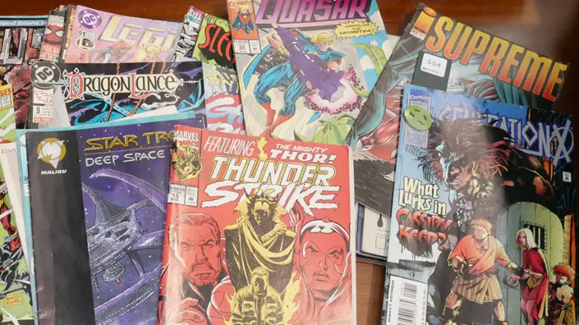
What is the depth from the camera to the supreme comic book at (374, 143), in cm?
68.2
